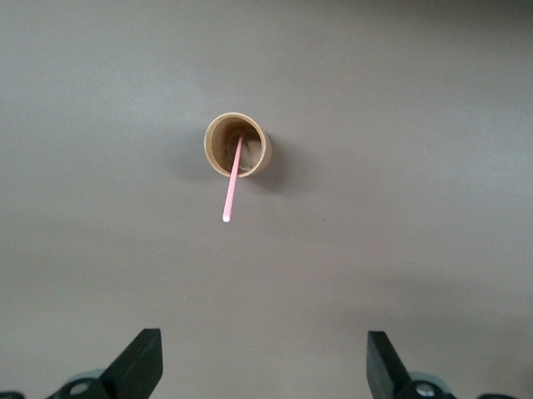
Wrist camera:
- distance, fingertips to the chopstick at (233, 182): 0.310 metres
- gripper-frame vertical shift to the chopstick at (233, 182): up 0.063 metres
